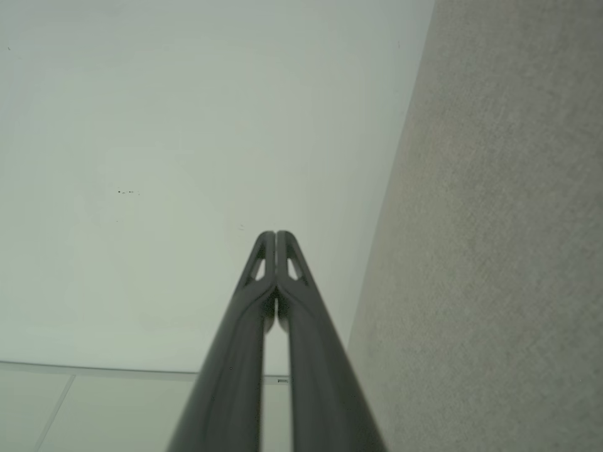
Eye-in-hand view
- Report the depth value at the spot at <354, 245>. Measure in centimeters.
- Roughly 74.2 centimeters from the viewpoint.
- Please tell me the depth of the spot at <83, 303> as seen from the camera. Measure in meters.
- 0.794 meters or so.
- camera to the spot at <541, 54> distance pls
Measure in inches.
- 6.7 inches or so.
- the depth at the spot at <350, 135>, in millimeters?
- 577 millimeters.
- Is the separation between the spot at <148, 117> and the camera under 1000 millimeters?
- yep
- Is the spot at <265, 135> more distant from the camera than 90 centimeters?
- nope
